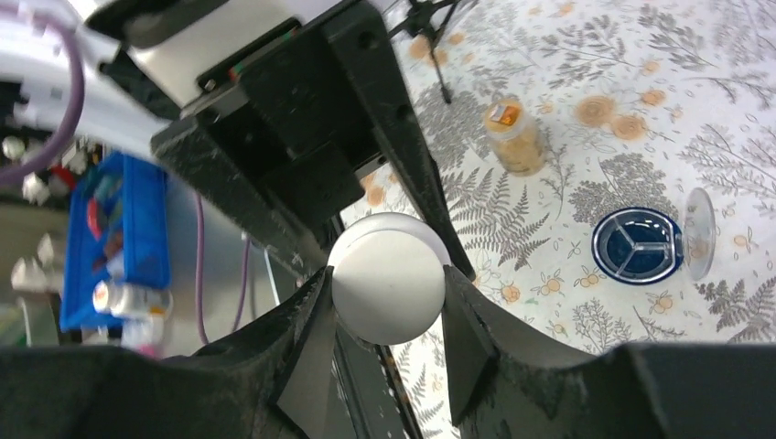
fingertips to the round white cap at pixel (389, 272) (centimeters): 2
